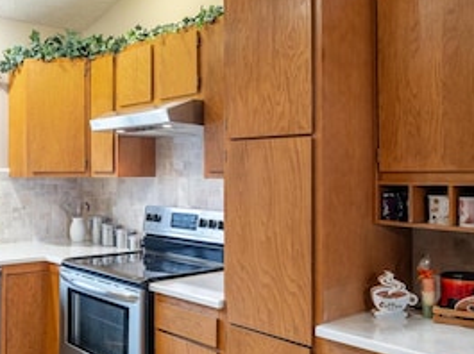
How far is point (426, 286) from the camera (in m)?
1.953
